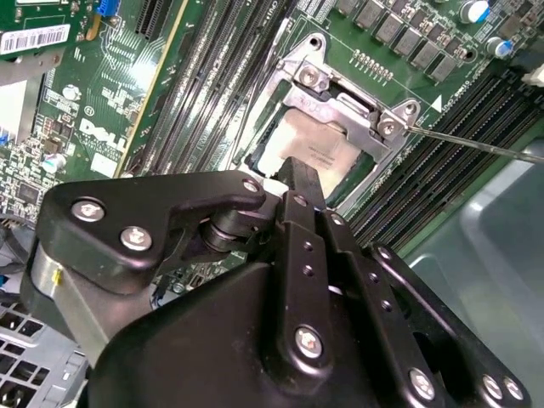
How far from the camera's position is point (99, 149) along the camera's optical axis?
18.9 cm

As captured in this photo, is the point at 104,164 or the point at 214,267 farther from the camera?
the point at 214,267

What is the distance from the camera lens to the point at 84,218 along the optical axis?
0.071 metres

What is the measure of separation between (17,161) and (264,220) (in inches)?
6.76

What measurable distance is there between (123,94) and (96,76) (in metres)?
0.015

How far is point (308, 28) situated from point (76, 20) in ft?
0.315

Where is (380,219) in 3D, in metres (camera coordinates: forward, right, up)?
(0.199, 0.065, -0.011)

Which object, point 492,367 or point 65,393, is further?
point 65,393

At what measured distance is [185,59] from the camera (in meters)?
0.159

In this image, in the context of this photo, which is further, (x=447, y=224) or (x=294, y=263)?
(x=447, y=224)

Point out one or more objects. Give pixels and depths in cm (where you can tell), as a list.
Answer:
- thin metal lever (476, 146)
- cpu (311, 146): 17.2 cm

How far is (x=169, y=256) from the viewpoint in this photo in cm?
9.8

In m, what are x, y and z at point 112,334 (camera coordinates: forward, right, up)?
(0.065, -0.031, -0.026)

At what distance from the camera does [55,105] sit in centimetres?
17.8

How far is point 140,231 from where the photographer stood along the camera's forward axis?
0.076 metres

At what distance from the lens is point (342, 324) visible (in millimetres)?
85

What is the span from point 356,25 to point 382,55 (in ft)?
0.060

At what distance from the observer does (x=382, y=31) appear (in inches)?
5.64
